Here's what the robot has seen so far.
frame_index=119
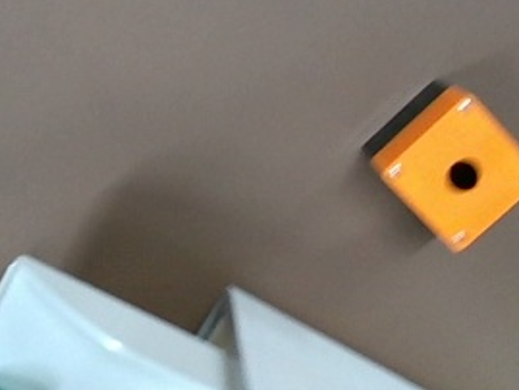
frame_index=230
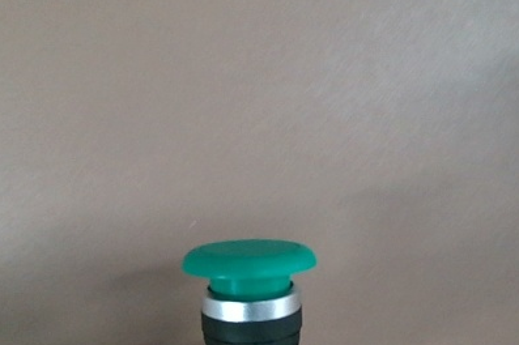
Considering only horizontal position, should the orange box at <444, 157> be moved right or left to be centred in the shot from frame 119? left
